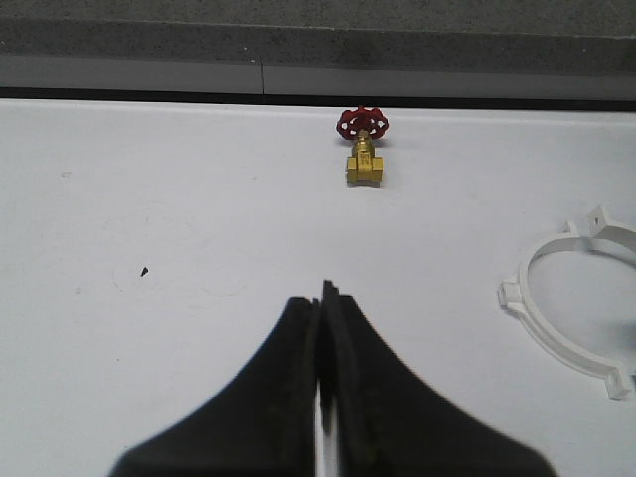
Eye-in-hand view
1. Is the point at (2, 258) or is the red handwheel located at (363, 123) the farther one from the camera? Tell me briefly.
the red handwheel located at (363, 123)
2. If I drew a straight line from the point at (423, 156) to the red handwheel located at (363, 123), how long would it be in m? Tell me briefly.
Approximately 0.072 meters.
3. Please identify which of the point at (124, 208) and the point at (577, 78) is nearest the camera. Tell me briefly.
The point at (124, 208), I think.
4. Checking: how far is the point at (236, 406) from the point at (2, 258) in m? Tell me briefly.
Looks like 0.421 meters.
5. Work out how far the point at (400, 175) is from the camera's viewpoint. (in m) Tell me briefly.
0.484 meters from the camera.
